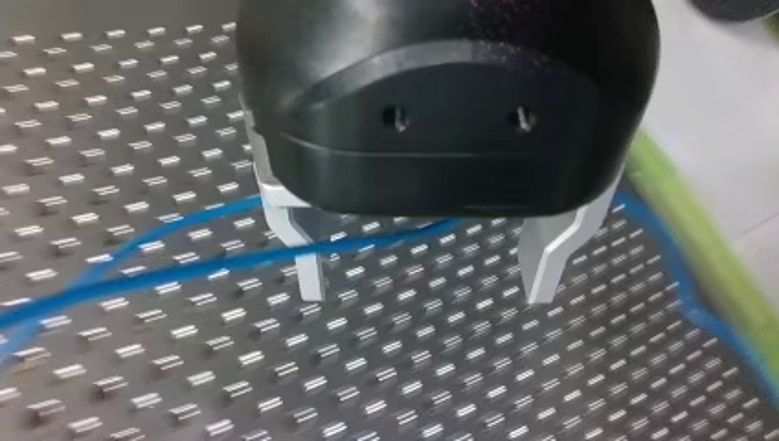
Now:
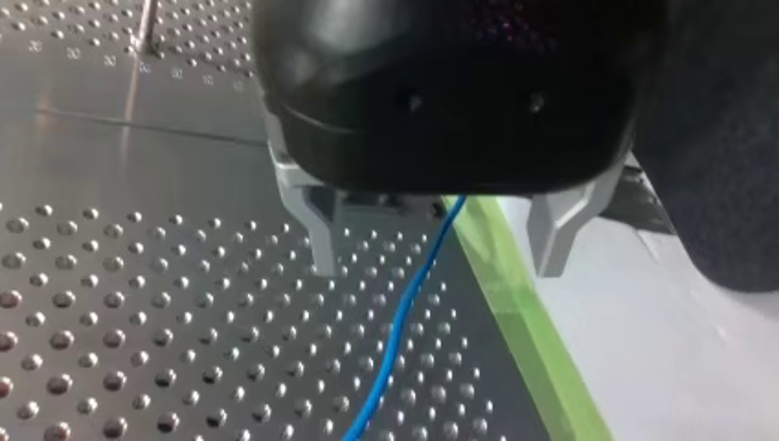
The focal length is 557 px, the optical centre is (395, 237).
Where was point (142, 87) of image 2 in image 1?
out of view
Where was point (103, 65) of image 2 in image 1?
out of view
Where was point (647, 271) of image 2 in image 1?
out of view
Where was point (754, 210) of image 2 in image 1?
out of view
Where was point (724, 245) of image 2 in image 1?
out of view
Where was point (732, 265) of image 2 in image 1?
out of view
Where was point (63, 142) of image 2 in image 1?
out of view
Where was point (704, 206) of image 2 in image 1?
out of view
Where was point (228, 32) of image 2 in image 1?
out of view
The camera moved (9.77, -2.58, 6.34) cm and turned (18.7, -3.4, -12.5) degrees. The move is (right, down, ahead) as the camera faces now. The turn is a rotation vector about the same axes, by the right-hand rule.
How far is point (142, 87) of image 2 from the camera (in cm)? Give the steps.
Match in image 1: out of view, so can't triangulate
Estimated depth ≈ 34.9 cm
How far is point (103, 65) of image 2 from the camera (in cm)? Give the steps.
Match in image 1: out of view, so can't triangulate
Estimated depth ≈ 34.6 cm
